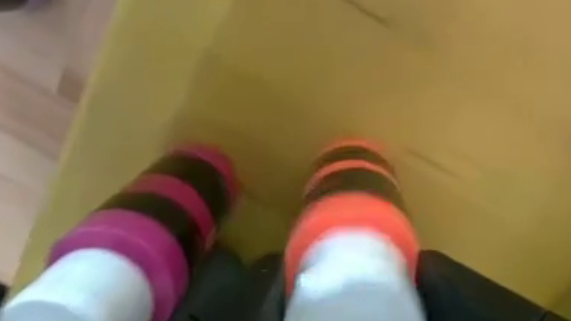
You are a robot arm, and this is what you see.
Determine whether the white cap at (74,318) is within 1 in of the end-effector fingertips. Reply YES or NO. NO
